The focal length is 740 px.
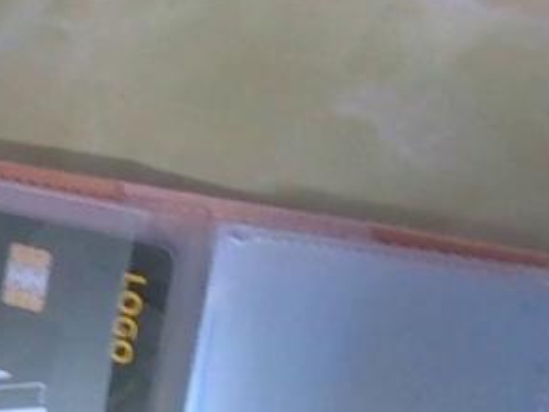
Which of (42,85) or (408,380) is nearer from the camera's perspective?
(408,380)

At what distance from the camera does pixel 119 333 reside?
0.399ft

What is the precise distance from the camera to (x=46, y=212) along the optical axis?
0.125m

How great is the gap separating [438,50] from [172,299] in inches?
2.34

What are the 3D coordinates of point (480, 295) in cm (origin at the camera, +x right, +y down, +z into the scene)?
(3.2, 1.4, 11.5)

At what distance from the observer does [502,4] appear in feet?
0.399

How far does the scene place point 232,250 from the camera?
0.390ft

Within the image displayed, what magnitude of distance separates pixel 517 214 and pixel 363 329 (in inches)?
1.20

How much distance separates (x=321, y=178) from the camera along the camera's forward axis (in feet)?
0.413

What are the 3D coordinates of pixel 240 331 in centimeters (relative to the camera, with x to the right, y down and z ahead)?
(-0.6, 2.0, 11.8)

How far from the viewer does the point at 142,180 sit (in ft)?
0.437

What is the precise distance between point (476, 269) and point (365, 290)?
0.018 metres

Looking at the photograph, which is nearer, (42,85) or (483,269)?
(483,269)

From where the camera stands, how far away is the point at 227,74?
13.1 cm

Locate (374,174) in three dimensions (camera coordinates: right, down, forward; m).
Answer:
(0.016, -0.005, 0.124)

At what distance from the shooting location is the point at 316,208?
12.6 centimetres

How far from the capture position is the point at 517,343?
0.112 m

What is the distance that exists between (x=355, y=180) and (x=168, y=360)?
0.043 meters
